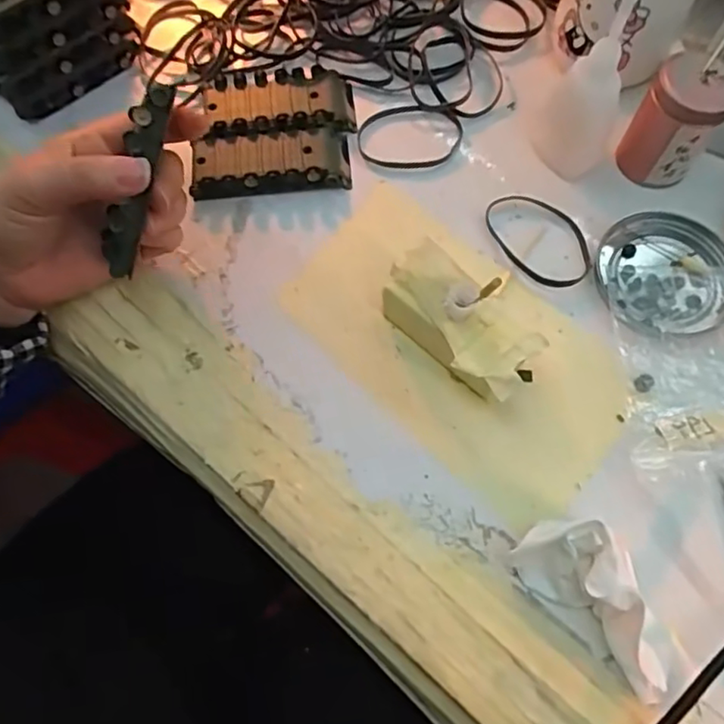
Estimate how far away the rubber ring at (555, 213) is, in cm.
36.1
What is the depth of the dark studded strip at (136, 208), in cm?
29.0
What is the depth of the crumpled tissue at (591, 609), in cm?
26.7
